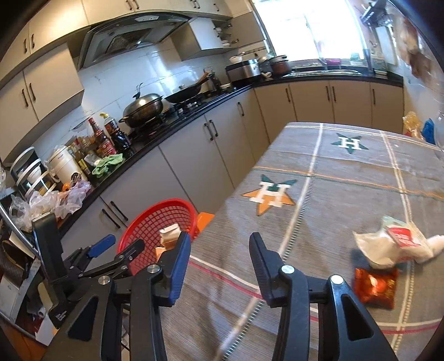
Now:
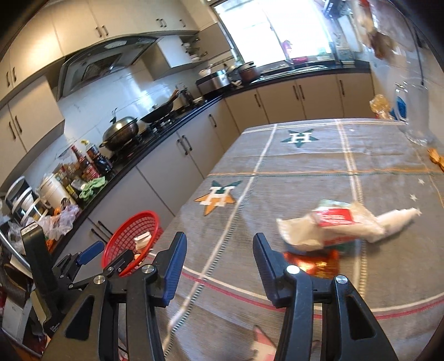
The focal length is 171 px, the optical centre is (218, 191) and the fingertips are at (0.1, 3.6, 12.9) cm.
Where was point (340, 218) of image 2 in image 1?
[406, 238]
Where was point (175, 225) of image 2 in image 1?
[220, 222]
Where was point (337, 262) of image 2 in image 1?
[397, 279]
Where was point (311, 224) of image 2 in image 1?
[391, 243]
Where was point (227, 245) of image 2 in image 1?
[290, 255]
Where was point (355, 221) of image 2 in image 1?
[415, 242]
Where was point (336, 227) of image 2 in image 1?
[408, 247]
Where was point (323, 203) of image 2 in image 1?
[386, 220]
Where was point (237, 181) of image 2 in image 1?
[291, 180]
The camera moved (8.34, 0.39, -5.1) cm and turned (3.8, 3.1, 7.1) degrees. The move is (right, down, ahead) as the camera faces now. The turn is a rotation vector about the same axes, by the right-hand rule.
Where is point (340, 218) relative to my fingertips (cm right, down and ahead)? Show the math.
Same point in image 1: (406, 238)
Lens distortion: too large to triangulate
Depth ≈ 15.9 cm
Right of the camera ≈ 14.1 cm
Down from the camera ≈ 3.0 cm
From the fingertips = (right, down, depth) − fingertips = (14.1, 3.0, 15.9) − (0.1, 3.6, 12.9) = (14.0, -0.6, 3.0) cm
Between the fingers? no
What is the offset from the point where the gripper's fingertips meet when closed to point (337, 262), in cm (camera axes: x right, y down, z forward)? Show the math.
Same point in image 1: (397, 279)
Lens distortion: too large to triangulate
Depth ≈ 14.6 cm
Right of the camera ≈ 13.4 cm
Down from the camera ≈ 7.9 cm
From the fingertips = (right, down, depth) − fingertips = (13.4, 7.9, 14.6) − (0.1, 3.6, 12.9) = (13.3, 4.3, 1.7) cm
Between the fingers? no
